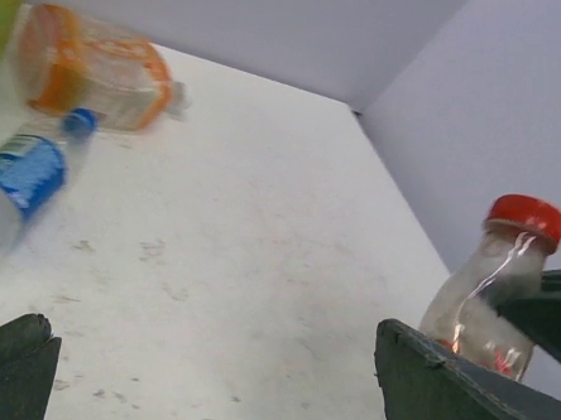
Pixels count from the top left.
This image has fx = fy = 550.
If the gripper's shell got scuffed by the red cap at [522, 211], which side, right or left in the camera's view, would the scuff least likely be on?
left
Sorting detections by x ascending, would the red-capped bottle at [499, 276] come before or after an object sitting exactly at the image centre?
after
